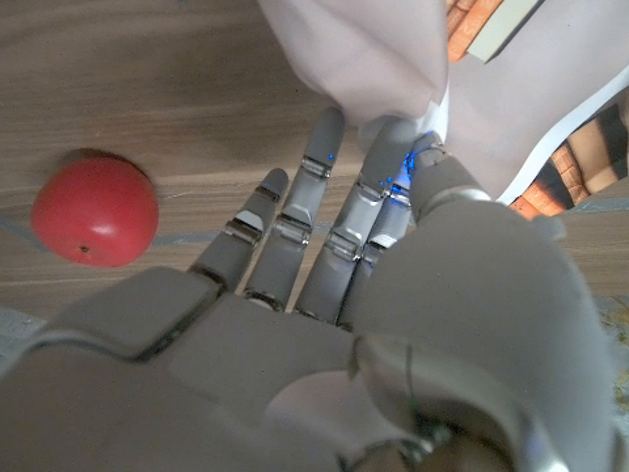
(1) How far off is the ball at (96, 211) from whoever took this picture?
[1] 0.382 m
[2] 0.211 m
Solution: 2
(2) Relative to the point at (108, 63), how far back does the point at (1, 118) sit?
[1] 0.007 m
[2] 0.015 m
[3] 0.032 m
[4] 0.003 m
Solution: 3
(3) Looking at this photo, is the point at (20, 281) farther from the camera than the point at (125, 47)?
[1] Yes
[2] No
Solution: 1
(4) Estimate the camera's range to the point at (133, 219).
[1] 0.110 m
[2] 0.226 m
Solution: 2
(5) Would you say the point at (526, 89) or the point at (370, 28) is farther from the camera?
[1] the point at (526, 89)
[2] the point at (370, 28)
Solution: 1
